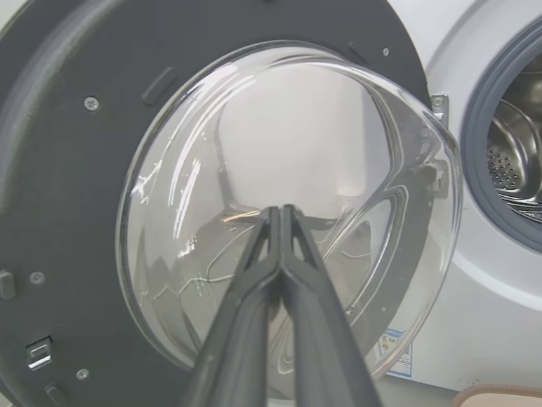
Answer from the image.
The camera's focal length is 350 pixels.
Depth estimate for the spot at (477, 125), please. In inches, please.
Maybe 17.2 in.
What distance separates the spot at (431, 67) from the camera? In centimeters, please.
The depth is 42.6 cm.
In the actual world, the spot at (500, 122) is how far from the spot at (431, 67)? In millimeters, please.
Estimated: 420 mm.
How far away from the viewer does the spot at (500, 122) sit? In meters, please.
Looks like 0.722 m.
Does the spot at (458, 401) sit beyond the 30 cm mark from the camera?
yes
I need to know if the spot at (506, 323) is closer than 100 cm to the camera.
yes
